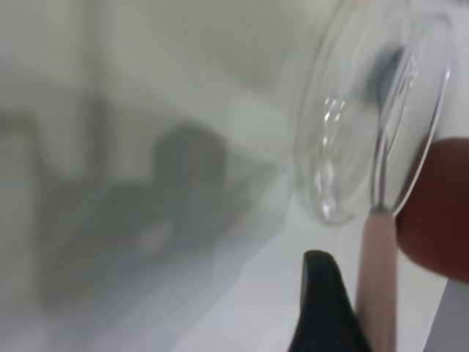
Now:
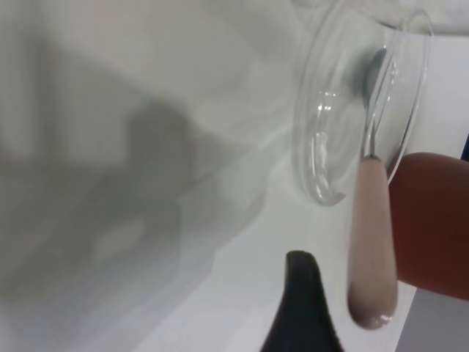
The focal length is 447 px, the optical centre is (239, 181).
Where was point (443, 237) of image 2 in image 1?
out of view
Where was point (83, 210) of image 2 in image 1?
[104, 203]
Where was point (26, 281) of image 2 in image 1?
[48, 276]
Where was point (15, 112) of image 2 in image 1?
[30, 105]
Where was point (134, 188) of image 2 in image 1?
[155, 180]
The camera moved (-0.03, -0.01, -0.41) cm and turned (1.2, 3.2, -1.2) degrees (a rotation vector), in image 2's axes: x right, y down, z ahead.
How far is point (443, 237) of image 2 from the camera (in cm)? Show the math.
Same point in image 1: out of view, so can't triangulate
Depth by eye ≈ 27.4 cm
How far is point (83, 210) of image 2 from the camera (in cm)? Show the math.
Same point in image 1: (104, 203)
Lens distortion: small
Without the rotation = (104, 203) rotated by (-1.2, -3.2, 1.2) degrees = (76, 210)
Shift in x = 76 - 83 = -7 px, too small to triangulate
Depth by eye ≈ 10.4 cm
